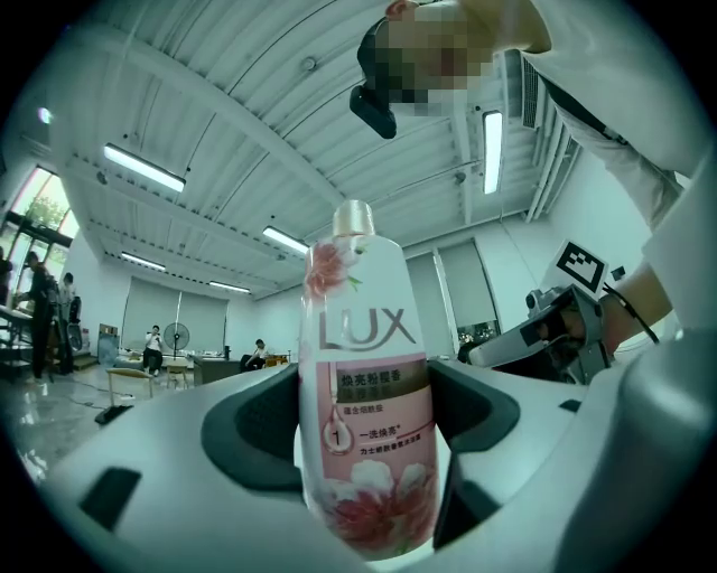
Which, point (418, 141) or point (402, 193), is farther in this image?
point (402, 193)

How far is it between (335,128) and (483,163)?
190.5cm

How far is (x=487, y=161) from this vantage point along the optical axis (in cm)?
139.6

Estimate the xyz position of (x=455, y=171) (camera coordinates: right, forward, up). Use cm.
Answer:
(120.3, 174.1, 142.7)

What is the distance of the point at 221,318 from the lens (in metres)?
4.376

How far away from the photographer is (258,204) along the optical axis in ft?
7.038

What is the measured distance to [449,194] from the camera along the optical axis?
90.45 inches

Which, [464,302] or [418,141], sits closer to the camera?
[418,141]

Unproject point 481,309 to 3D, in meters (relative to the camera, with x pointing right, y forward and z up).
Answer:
(2.262, 2.757, -0.475)

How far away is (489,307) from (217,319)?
275.73 inches

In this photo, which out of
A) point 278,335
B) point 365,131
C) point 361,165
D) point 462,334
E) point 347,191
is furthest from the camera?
point 278,335

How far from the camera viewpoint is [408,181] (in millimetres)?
2090

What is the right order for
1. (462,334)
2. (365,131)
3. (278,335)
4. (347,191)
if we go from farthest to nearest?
(278,335), (462,334), (347,191), (365,131)

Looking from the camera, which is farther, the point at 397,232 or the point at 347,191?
the point at 397,232

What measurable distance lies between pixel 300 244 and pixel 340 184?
1206mm

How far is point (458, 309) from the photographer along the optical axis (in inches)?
116.88

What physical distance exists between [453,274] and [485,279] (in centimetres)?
64.3

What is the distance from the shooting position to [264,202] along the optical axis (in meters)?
2.128

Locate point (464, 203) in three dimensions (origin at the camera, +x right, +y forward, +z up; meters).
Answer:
(1.682, 2.330, 1.315)

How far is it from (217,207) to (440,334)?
173.72 inches

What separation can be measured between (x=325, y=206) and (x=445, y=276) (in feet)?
8.501

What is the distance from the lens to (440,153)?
1.645m

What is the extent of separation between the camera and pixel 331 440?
0.254 ft
